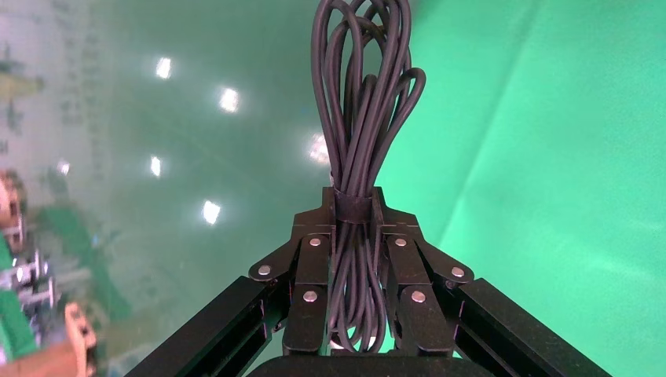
2 inches — is the point at (x=318, y=298) closer than that to the camera? Answer yes or no.
no
Estimate how far from the lens the point at (x=381, y=86) is. Reply in plain English.
Depth: 5.5 inches.
Need depth of the point at (x=184, y=161) from the camera. Reply in plain English.
Estimated at 24.9 inches.
How much more remote from the camera is the point at (x=523, y=247) than the point at (x=207, y=343)? Reply in plain English.
The point at (x=523, y=247) sits 9.5 inches further back.
Which lies at a shorter distance from the camera: the point at (x=301, y=255) or the point at (x=470, y=254)? Reply in plain English.
It's the point at (x=301, y=255).
Distance between the point at (x=207, y=343) and the point at (x=318, y=298) please
Reply in plain English.
The distance is about 1.2 inches.
Any idea how far the point at (x=184, y=161) is from the point at (x=301, y=255)? Reply in plain English.
Around 23.1 inches, point to point.
Based on this photo, what's the distance between the point at (x=523, y=247) and the point at (x=470, y=254)? Reply in plain English.
Around 2.0 inches.
